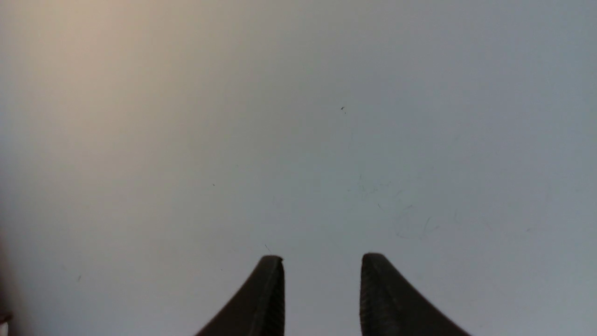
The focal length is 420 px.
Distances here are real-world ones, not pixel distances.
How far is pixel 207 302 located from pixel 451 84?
56.1 cm

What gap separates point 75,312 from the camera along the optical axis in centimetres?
95.5

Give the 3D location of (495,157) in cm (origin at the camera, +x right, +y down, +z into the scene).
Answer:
(23.6, -2.4, 53.4)

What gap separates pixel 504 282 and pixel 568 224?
108mm

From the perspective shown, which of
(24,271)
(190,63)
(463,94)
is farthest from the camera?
(24,271)

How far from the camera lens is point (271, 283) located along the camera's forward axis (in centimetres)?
9.7

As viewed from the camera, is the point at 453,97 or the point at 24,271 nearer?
the point at 453,97

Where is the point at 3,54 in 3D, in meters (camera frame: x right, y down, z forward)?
(-0.642, -0.256, 0.892)

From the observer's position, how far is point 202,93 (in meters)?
0.696

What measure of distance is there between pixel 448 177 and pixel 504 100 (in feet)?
0.381

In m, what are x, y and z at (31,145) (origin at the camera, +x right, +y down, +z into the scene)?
(-0.589, -0.065, 0.908)

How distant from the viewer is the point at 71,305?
95.6 cm

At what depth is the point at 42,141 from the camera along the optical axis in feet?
2.920

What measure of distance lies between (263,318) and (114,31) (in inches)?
31.37

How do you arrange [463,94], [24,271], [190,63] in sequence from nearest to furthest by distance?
1. [463,94]
2. [190,63]
3. [24,271]

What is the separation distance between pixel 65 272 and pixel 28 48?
0.479 metres

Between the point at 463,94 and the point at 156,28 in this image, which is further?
the point at 156,28

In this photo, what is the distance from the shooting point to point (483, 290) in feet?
1.867

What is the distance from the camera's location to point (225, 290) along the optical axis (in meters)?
0.756

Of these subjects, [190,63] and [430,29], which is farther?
[190,63]

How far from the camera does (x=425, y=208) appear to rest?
22.85 inches

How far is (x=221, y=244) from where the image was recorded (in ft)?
2.425

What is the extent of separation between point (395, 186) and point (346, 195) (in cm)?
7.4
